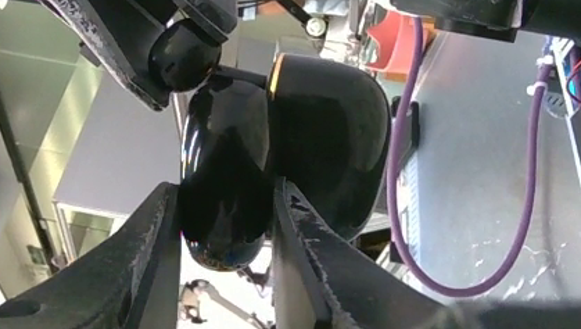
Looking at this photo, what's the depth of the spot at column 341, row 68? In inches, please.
5.6 in
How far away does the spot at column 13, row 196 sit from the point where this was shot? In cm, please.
425.8 cm
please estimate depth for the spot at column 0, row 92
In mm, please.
3663 mm
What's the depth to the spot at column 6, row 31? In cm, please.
325.4 cm
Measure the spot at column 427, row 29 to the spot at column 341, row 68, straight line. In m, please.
0.751 m
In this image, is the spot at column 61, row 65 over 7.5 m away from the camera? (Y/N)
N
